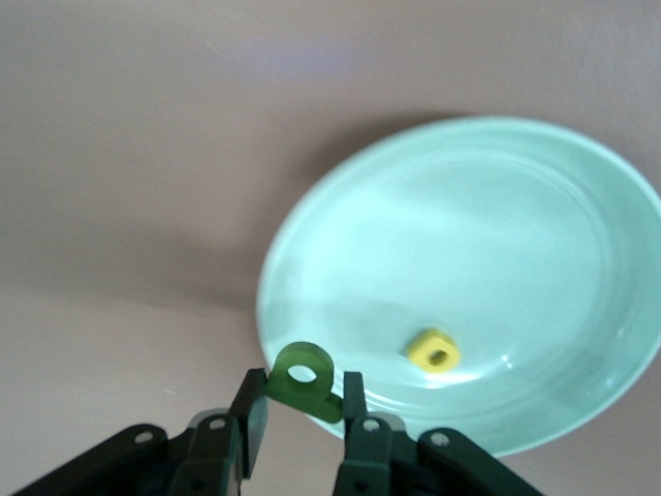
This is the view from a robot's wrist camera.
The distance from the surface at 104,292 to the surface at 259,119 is 5 in.
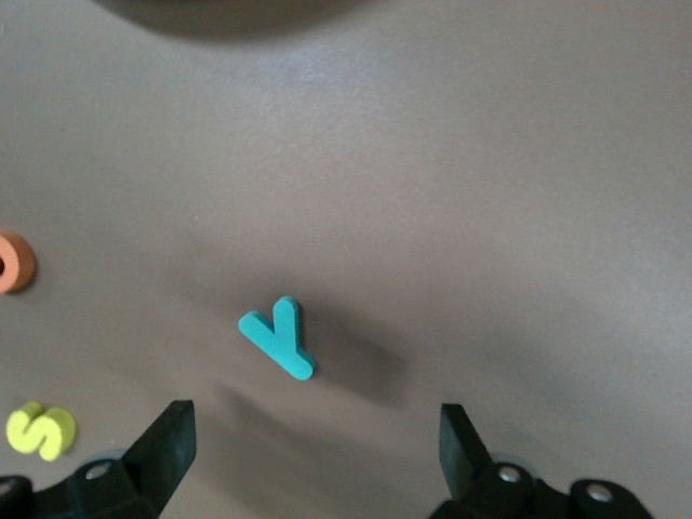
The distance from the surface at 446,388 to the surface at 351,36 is 5 in.
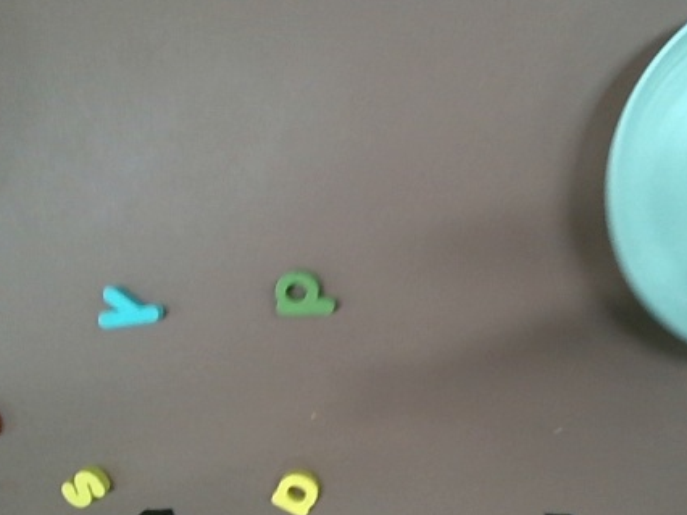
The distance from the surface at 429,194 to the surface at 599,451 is 7 in.
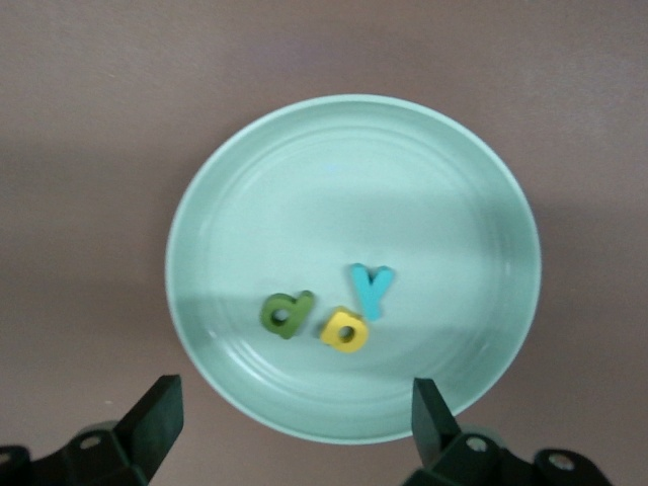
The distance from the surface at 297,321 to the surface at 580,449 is 8 in.
